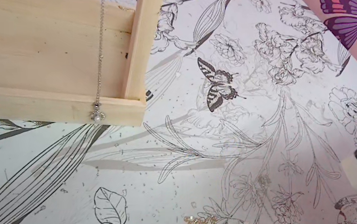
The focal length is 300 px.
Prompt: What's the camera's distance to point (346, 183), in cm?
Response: 38.7 centimetres.

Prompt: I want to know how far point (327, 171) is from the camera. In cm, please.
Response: 39.1 centimetres.

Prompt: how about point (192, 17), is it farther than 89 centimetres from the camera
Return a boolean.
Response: False

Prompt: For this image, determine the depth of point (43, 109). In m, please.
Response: 0.327 metres.

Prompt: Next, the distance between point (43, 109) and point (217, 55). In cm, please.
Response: 24.9 centimetres.

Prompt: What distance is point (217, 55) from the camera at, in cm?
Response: 47.0 centimetres.

